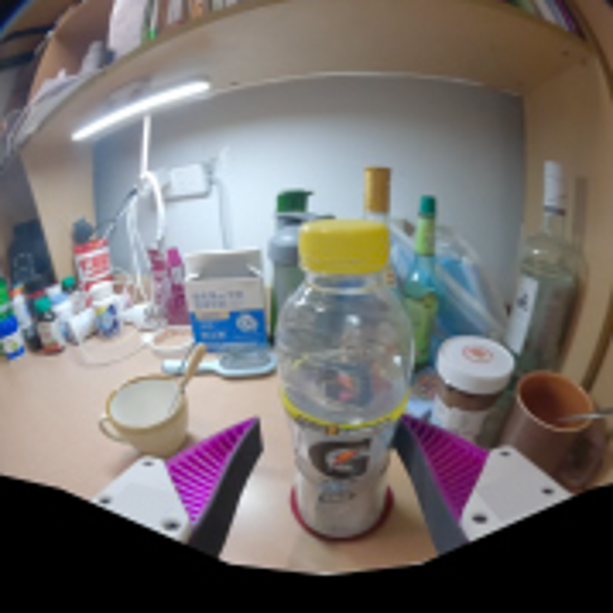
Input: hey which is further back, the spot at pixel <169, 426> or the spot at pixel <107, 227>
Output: spot at pixel <107, 227>
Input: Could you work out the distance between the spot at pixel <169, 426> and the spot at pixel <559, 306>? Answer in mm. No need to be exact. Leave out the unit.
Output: 442
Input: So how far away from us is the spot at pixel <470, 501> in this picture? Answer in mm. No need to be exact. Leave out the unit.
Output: 64
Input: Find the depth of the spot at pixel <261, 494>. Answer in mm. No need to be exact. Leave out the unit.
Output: 243
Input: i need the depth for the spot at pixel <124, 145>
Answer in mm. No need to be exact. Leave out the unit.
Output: 612
